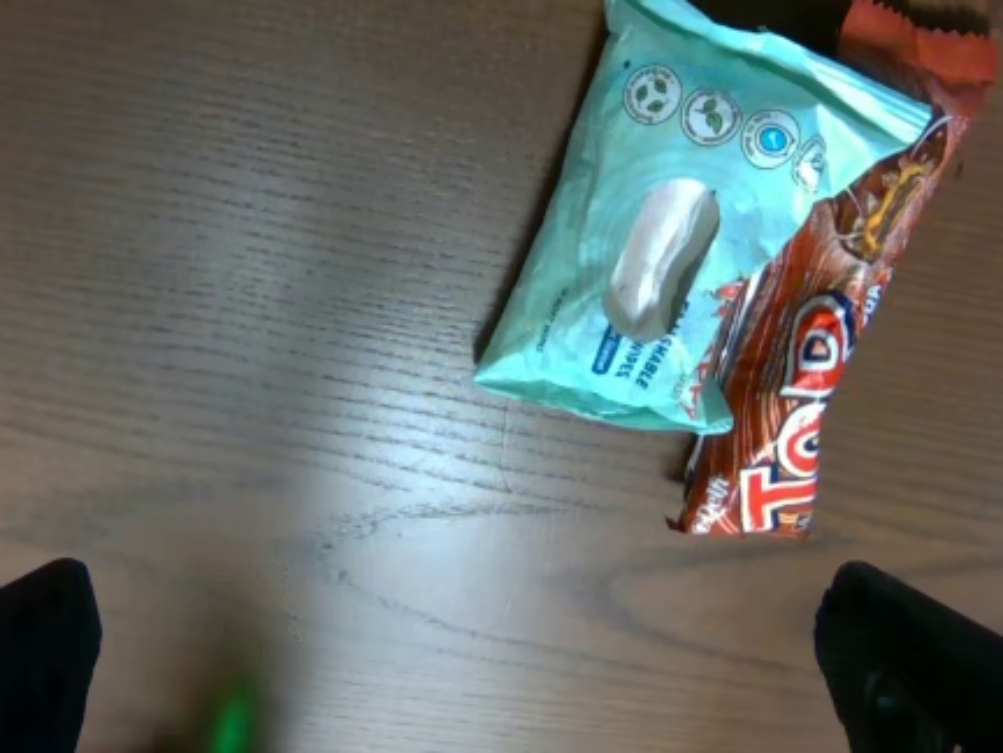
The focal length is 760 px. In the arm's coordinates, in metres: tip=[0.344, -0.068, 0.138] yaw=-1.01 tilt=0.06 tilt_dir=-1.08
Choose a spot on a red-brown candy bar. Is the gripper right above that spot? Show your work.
Red-brown candy bar: at (813, 296)
Spot straight below the gripper: (423, 229)
Error right in the picture ~ 0.110 m
Error up in the picture ~ -0.010 m
Picture right, in the arm's axes = (cos(yaw), sin(yaw)) = (cos(-1.01), sin(-1.01)) = (0.532, -0.847)
Picture up, in the arm's axes = (-sin(yaw), cos(yaw)) = (0.847, 0.532)
Move = error right * picture right + error up * picture up = 0.110 * (0.532, -0.847) + (-0.010) * (0.847, 0.532) = (0.050, -0.098) m
New position = tip + move = (0.344, -0.068) + (0.050, -0.098) = (0.394, -0.166) m
Length of the move = sqrt(0.050**2 + (-0.098)**2) = 0.110 m
Lined up (within 0.02 m)? 0.110 >= 0.02, so no
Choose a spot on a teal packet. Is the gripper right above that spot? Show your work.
Teal packet: at (732, 126)
Spot straight below the gripper: (423, 229)
Error right in the picture ~ 0.073 m
Error up in the picture ~ 0.039 m
Picture right, in the arm's axes = (cos(yaw), sin(yaw)) = (cos(-1.01), sin(-1.01)) = (0.532, -0.847)
Picture up, in the arm's axes = (-sin(yaw), cos(yaw)) = (0.847, 0.532)
Move = error right * picture right + error up * picture up = 0.073 * (0.532, -0.847) + 0.039 * (0.847, 0.532) = (0.072, -0.041) m
New position = tip + move = (0.344, -0.068) + (0.072, -0.041) = (0.416, -0.109) m
Length of the move = sqrt(0.072**2 + (-0.041)**2) = 0.083 m
Lined up (within 0.02 m)? 0.083 >= 0.02, so no
